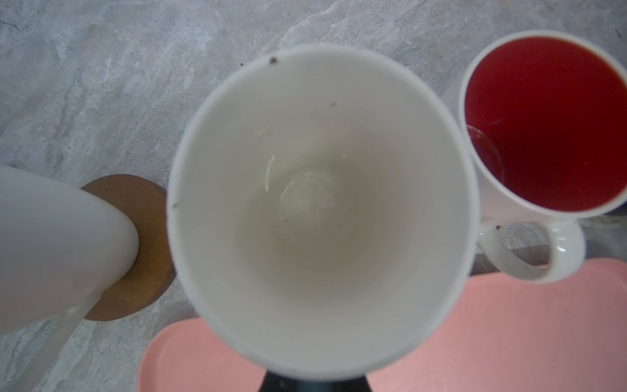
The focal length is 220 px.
Q1. quick check: the spot at pixel (132, 294) or the spot at pixel (152, 130) closer to cam?
A1. Between the spot at pixel (132, 294) and the spot at pixel (152, 130), the one closer to the camera is the spot at pixel (132, 294).

Q2. Let me know whether the spot at pixel (128, 254) is farther from the camera than 7 cm. True or false?
A2. true

Q3. is the spot at pixel (104, 62) closer than 51 cm to the camera
True or false?
A3. true

Q4. i need the depth for the spot at pixel (91, 357)
A4. The depth of the spot at pixel (91, 357) is 17.3 cm.

Q5. Please verify whether the lens is less than 8 cm from the spot at pixel (80, 113). True or false?
A5. false

